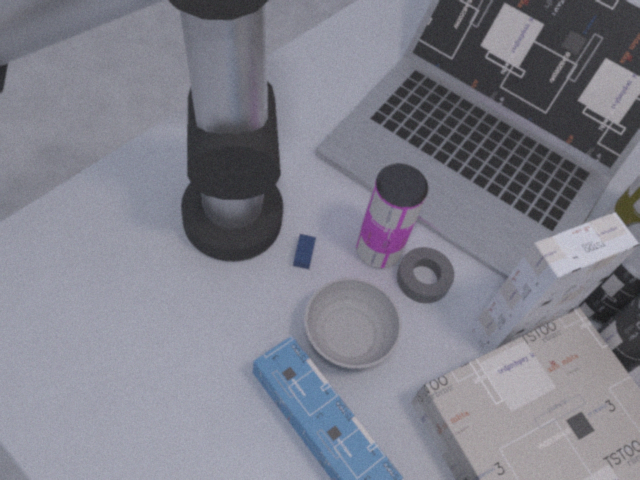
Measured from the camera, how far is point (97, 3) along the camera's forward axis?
534 mm

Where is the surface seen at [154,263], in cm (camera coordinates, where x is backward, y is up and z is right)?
(-75.5, -2.6, -18.0)

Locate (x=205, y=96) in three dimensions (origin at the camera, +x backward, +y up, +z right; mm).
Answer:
(-575, 119, -95)

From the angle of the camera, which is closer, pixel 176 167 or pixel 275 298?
pixel 275 298

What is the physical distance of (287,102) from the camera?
0.89 m

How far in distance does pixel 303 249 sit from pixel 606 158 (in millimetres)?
406

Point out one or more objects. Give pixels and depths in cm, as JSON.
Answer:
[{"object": "bowl", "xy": [353, 323], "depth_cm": 74.1}, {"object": "can", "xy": [391, 214], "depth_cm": 68.5}]

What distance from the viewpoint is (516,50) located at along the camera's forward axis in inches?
34.58

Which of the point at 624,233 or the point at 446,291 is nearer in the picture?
the point at 624,233

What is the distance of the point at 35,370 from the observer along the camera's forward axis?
682 millimetres

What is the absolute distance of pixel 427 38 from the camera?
3.023ft

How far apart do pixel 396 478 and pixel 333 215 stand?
1.018 ft

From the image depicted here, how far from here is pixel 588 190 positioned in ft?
2.82

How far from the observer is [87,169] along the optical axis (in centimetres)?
80.7

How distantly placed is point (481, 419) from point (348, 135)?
1.258 feet

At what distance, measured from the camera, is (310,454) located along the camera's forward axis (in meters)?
0.67

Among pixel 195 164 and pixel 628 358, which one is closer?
pixel 195 164

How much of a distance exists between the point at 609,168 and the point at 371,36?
1.199 ft
